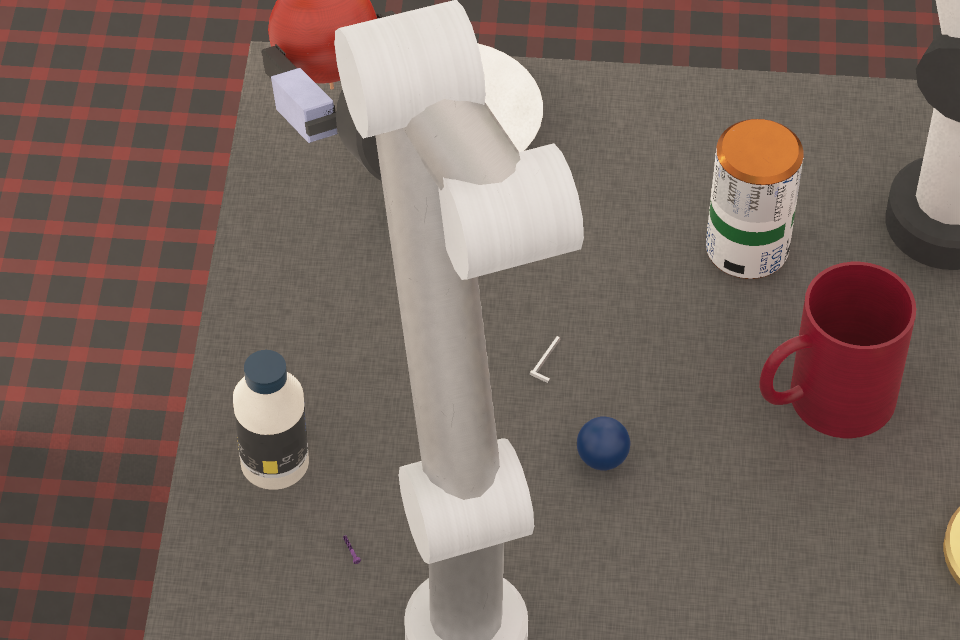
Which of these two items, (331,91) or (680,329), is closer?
(680,329)

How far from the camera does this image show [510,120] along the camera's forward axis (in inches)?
85.06

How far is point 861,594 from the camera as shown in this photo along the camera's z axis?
74.51 inches

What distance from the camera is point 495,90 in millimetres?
2181

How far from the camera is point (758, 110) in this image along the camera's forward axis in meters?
2.178

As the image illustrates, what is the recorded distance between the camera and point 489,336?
6.673 ft

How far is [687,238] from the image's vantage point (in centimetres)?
209.4

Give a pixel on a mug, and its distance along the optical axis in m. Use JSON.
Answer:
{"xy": [841, 371], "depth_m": 1.913}

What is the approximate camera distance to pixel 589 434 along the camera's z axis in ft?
6.344

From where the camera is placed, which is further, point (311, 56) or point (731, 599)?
point (731, 599)

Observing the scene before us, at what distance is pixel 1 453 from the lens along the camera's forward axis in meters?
2.708

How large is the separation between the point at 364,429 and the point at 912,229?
1.504ft

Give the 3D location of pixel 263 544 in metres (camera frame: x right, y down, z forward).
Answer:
(-0.158, 0.164, 1.917)

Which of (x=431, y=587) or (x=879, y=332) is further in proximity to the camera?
(x=879, y=332)

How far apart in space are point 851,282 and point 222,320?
485 millimetres

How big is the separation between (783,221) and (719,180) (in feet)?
0.205

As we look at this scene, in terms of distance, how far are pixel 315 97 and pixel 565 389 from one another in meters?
0.413

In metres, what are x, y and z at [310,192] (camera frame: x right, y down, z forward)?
(-0.137, -0.103, 2.123)

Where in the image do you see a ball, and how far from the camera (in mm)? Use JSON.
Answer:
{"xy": [603, 443], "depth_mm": 1929}
